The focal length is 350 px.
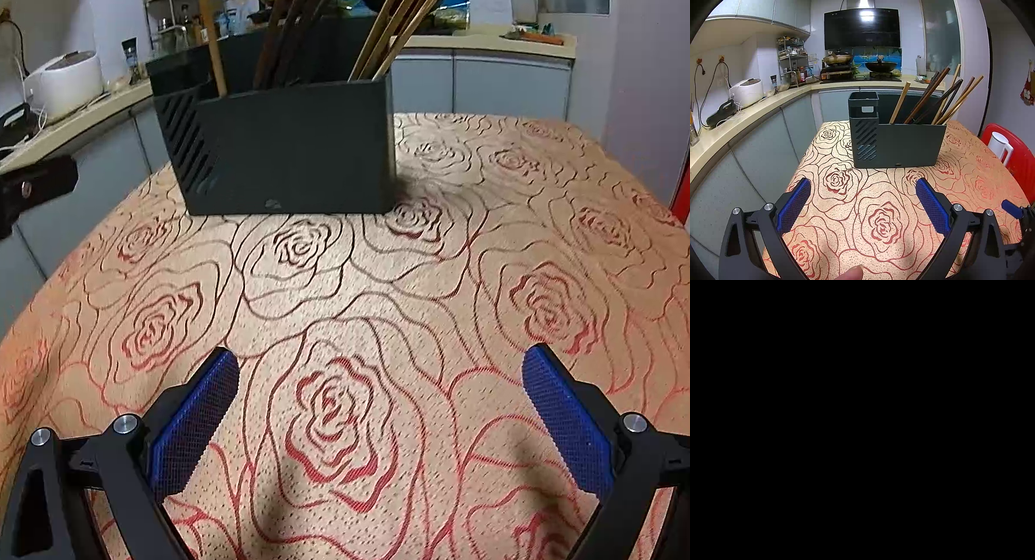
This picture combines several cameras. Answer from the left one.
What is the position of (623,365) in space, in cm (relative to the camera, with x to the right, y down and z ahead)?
(15.5, 5.3, 15.1)

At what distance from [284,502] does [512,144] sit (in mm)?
444

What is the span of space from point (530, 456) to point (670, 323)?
5.67 inches

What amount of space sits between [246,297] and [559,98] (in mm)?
1123

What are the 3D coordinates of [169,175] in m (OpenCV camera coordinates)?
(-0.253, -0.142, 0.443)

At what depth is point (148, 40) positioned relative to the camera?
104.6cm

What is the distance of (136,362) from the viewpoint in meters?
0.200

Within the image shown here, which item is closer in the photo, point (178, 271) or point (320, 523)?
point (320, 523)

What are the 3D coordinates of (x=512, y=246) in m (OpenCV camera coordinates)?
(0.125, -0.024, 0.243)

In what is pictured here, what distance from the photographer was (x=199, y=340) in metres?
0.211

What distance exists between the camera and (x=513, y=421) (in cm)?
14.6

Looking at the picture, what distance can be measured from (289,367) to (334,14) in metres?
1.481

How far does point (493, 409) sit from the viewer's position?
0.504 feet

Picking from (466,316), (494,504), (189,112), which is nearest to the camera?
(494,504)

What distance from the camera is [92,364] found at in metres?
0.199

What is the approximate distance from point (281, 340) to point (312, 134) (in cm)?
15.6

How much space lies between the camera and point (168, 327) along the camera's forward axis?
0.725 ft

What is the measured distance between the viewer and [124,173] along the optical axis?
2.467ft

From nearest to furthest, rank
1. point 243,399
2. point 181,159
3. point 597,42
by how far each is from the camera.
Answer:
point 243,399, point 181,159, point 597,42

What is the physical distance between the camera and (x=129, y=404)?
17.7 centimetres

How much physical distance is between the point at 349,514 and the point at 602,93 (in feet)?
3.278

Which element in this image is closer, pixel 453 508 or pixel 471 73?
pixel 453 508

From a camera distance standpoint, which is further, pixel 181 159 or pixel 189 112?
pixel 181 159
